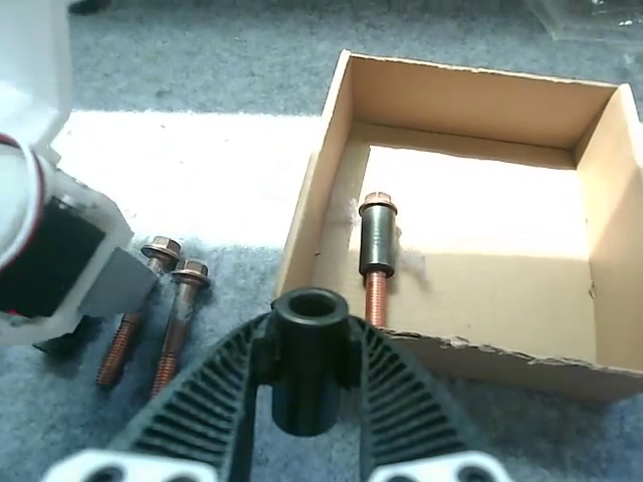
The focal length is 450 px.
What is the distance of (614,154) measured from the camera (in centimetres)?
23.1

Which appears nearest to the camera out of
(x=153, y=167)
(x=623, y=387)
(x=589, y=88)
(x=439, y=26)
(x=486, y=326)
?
(x=623, y=387)

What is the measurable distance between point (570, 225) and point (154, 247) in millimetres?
219

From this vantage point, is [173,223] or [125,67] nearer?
[173,223]

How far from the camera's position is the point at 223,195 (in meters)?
0.26

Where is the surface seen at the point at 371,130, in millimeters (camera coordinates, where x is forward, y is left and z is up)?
(286, -24, 70)

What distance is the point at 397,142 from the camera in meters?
0.28

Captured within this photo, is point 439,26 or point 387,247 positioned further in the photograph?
point 439,26

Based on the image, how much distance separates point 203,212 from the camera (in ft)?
0.83

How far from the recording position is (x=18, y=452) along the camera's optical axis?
0.625 ft

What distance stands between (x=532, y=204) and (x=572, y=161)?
0.04 m

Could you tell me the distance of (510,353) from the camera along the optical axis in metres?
0.16

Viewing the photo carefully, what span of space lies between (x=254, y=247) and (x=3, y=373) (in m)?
0.13

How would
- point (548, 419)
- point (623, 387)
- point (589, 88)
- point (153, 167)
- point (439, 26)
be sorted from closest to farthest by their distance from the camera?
point (623, 387) → point (548, 419) → point (589, 88) → point (153, 167) → point (439, 26)

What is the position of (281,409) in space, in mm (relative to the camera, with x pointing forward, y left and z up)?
(119, 13, -44)

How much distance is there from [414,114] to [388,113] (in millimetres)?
16

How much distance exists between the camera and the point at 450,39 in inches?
13.25

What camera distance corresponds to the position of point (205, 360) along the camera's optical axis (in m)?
0.10

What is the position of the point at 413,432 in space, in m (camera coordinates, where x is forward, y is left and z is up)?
(0.084, -0.015, -0.035)

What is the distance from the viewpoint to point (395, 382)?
9.7 cm

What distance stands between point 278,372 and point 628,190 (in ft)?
0.62

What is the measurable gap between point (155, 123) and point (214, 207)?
81 mm

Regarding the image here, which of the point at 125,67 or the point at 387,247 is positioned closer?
the point at 387,247
